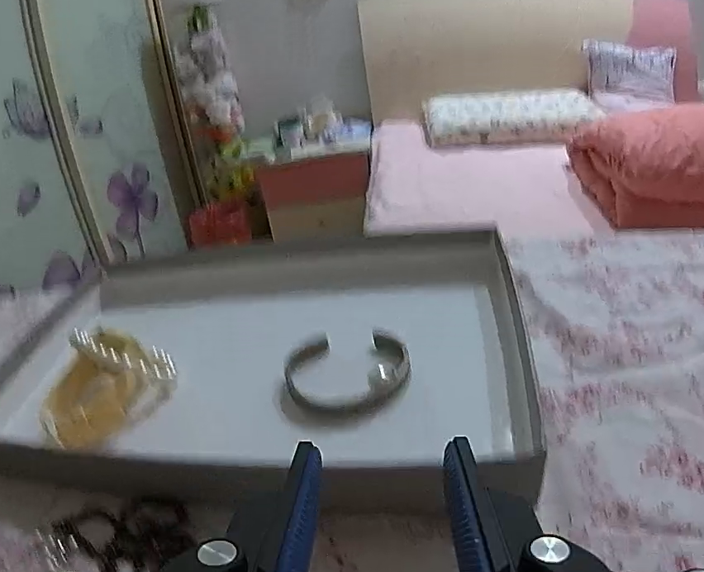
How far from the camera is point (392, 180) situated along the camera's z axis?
5.006ft

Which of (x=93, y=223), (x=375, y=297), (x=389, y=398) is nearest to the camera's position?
(x=389, y=398)

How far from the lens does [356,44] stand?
6.643 feet

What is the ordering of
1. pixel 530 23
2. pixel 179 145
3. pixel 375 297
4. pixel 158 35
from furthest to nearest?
1. pixel 179 145
2. pixel 158 35
3. pixel 530 23
4. pixel 375 297

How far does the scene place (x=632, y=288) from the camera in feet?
1.012

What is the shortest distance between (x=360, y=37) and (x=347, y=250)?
194.2 centimetres

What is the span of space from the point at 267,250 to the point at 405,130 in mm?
1749

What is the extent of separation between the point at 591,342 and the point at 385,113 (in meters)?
1.972

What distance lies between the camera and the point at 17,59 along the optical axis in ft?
3.900

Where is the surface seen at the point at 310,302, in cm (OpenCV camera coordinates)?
(-2.9, 1.2, 35.4)

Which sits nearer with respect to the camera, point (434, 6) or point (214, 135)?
point (434, 6)

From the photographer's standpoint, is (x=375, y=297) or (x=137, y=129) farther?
(x=137, y=129)

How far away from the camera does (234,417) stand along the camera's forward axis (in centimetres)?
26.1

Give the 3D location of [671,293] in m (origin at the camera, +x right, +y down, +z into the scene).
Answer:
(0.214, 0.002, 0.295)

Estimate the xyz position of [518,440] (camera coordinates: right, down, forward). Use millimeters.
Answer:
(73, 68, 209)

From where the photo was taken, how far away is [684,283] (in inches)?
11.88

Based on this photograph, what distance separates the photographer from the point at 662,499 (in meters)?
0.168

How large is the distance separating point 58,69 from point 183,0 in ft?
2.826

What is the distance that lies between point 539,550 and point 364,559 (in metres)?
0.126

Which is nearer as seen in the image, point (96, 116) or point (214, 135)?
point (96, 116)

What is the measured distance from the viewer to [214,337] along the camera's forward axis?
334 mm

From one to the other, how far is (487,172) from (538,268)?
119.7 centimetres

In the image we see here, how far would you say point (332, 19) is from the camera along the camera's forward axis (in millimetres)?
1978
